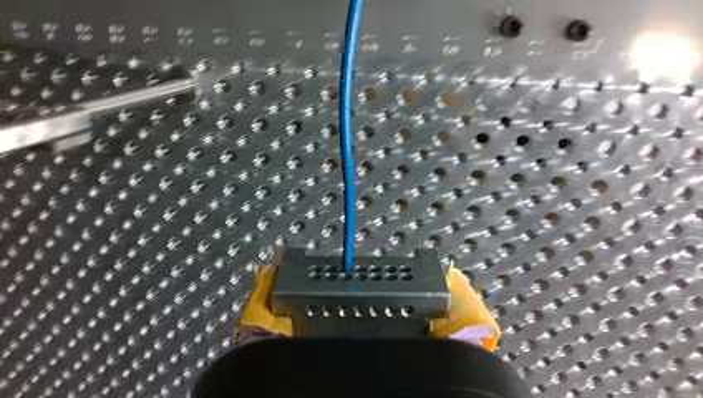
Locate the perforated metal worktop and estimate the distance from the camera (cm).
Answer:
(539, 249), 27.6 cm

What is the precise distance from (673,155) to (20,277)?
41.3 cm

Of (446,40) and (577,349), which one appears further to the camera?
(577,349)

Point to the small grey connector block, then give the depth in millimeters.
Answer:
(357,281), 117 millimeters

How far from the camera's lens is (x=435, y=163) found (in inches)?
10.52

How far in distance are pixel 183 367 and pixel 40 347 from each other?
11.8cm

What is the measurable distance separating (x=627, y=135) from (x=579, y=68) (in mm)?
41

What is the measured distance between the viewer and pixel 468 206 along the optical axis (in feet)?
0.895

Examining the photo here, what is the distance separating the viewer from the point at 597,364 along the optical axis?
0.958 ft

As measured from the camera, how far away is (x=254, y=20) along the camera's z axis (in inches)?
10.14

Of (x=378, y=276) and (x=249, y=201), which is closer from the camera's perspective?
(x=378, y=276)

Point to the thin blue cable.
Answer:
(350,141)

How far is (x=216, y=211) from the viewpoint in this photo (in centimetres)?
30.2

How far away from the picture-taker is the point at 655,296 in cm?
27.3

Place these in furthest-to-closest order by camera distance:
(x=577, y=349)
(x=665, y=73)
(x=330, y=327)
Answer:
(x=577, y=349)
(x=665, y=73)
(x=330, y=327)

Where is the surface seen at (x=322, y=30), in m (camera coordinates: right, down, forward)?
(-0.016, -0.092, 0.253)

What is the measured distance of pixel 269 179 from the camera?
0.289m

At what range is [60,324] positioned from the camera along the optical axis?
35.9 cm

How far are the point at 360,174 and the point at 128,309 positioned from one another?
0.627ft

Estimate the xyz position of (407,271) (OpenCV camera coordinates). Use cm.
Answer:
(1.3, 1.4, 12.3)
